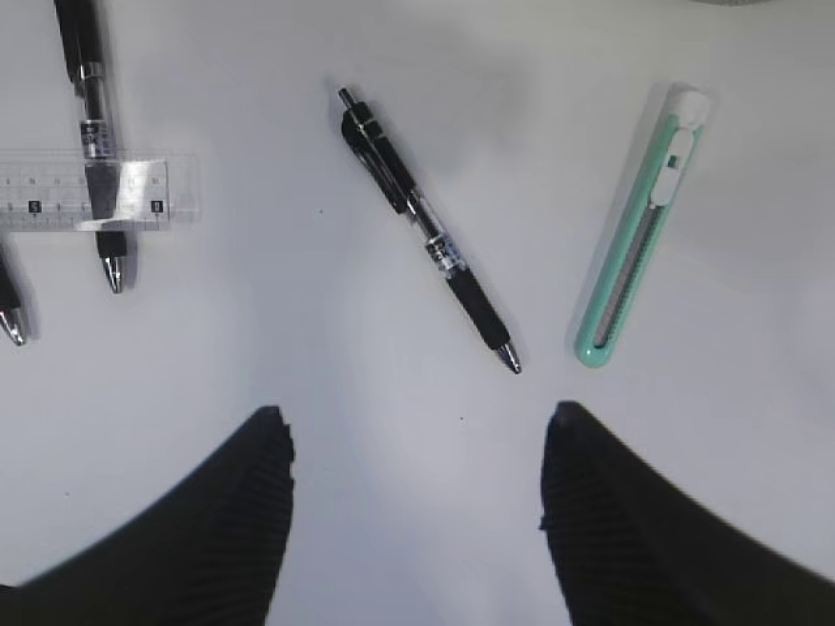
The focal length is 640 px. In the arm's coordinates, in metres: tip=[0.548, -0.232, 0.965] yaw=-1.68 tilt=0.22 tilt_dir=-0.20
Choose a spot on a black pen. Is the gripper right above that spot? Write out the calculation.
Black pen: at (424, 228)
Where the gripper would land: (398, 266)
Offset right in the image ~ 0.011 m
Offset up in the image ~ 0.017 m
Image right, in the arm's axes = (cos(yaw), sin(yaw)) = (cos(-1.68), sin(-1.68)) = (-0.109, -0.994)
Image up, in the arm's axes = (-sin(yaw), cos(yaw)) = (0.994, -0.109)
Move = offset right * image right + offset up * image up = 0.011 * (-0.109, -0.994) + 0.017 * (0.994, -0.109) = (0.016, -0.013) m
Target = tip + move = (0.548, -0.232) + (0.016, -0.013) = (0.564, -0.245) m
Length of the move = sqrt(0.016**2 + (-0.013)**2) = 0.021 m
Lined up (within 0.02 m)? 0.021 >= 0.02, so no
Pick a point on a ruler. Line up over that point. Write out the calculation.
Ruler: at (52, 194)
Where the gripper would land: (398, 266)
Offset right in the image ~ -0.145 m
Offset up in the image ~ 0.031 m
Image right, in the arm's axes = (cos(yaw), sin(yaw)) = (cos(-1.68), sin(-1.68)) = (-0.109, -0.994)
Image up, in the arm's axes = (-sin(yaw), cos(yaw)) = (0.994, -0.109)
Move = offset right * image right + offset up * image up = -0.145 * (-0.109, -0.994) + 0.031 * (0.994, -0.109) = (0.047, 0.141) m
Target = tip + move = (0.548, -0.232) + (0.047, 0.141) = (0.595, -0.091) m
Length of the move = sqrt(0.047**2 + 0.141**2) = 0.149 m
Lined up already (within 0.02 m)? 0.149 >= 0.02, so no
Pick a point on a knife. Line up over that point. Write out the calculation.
Knife: at (639, 249)
Where the gripper would land: (398, 266)
Offset right in the image ~ 0.107 m
Offset up in the image ~ 0.009 m
Image right, in the arm's axes = (cos(yaw), sin(yaw)) = (cos(-1.68), sin(-1.68)) = (-0.109, -0.994)
Image up, in the arm's axes = (-sin(yaw), cos(yaw)) = (0.994, -0.109)
Move = offset right * image right + offset up * image up = 0.107 * (-0.109, -0.994) + 0.009 * (0.994, -0.109) = (-0.003, -0.107) m
Target = tip + move = (0.548, -0.232) + (-0.003, -0.107) = (0.545, -0.339) m
Length of the move = sqrt((-0.003)**2 + (-0.107)**2) = 0.107 m
Lined up already (within 0.02 m)? 0.107 >= 0.02, so no
